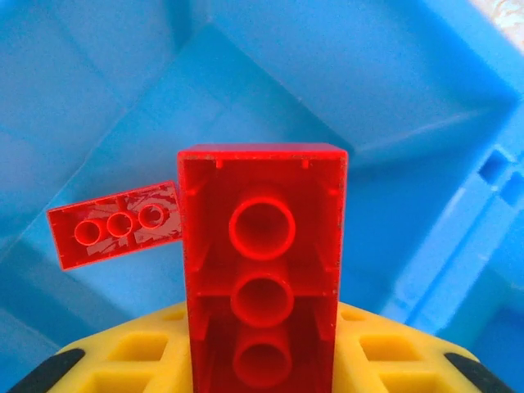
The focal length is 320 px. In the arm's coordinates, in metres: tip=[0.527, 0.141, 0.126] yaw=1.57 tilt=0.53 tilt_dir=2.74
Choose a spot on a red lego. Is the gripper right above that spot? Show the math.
Red lego: at (239, 309)
Where the gripper would land: (262, 316)
Error right in the picture ≈ -0.010 m
Error up in the picture ≈ 0.011 m
Picture right, in the arm's axes = (cos(yaw), sin(yaw)) = (cos(1.57), sin(1.57)) = (0.001, 1.000)
Picture up, in the arm's axes = (-sin(yaw), cos(yaw)) = (-1.000, 0.001)
Move = error right × picture right + error up × picture up = -0.010 × (0.001, 1.000) + 0.011 × (-1.000, 0.001) = (-0.011, -0.010) m
Goal = tip + move = (0.527, 0.141) + (-0.011, -0.010) = (0.516, 0.131) m
Length of the move = √((-0.011)² + (-0.010)²) = 0.015 m
Lined up (within 0.02 m)? 0.015 < 0.02, so yes
